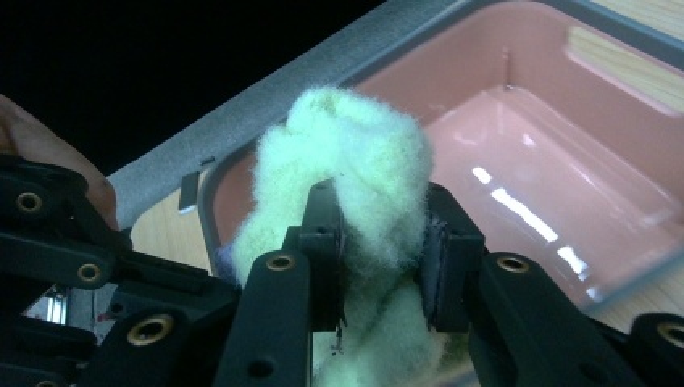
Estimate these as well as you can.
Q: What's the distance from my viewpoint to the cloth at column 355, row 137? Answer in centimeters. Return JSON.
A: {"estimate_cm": 8.6}
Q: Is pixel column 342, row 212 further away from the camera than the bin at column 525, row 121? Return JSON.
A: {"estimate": false}
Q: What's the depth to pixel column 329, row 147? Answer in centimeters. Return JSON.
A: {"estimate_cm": 8.9}
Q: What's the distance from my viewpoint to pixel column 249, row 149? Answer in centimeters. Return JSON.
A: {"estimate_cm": 25.5}
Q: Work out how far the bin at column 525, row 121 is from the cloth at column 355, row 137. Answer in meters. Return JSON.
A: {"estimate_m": 0.239}
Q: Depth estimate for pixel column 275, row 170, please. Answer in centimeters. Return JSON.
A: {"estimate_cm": 9.3}
